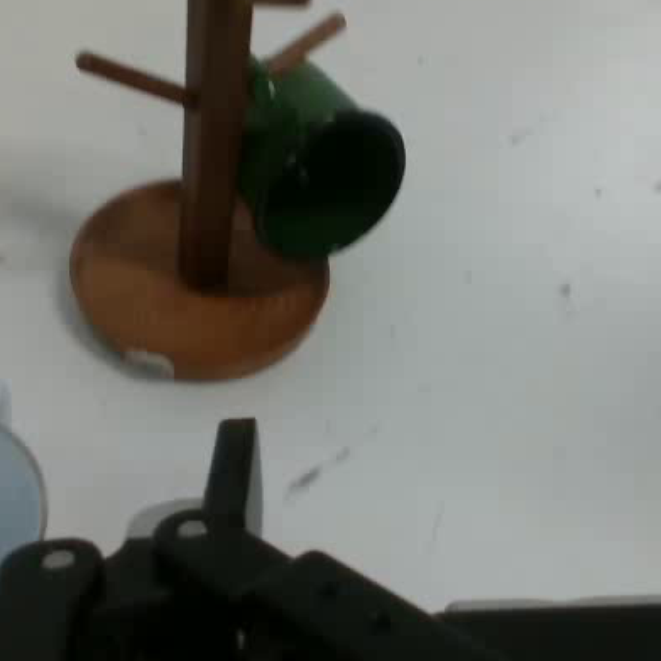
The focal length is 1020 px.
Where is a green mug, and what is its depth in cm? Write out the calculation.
Position in the image: (322, 164)
Endpoints: (311, 260), (332, 82)
Span in the image = sqrt((332 - 311)^2 + (260 - 82)^2) = 179 px
Real span ≈ 9.4 cm
Depth = focal length * real span / span in the image = 1020 * 9.4 / 179 = 53.6 cm
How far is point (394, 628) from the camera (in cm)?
10.7
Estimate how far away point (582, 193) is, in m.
0.70
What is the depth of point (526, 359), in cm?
59.7
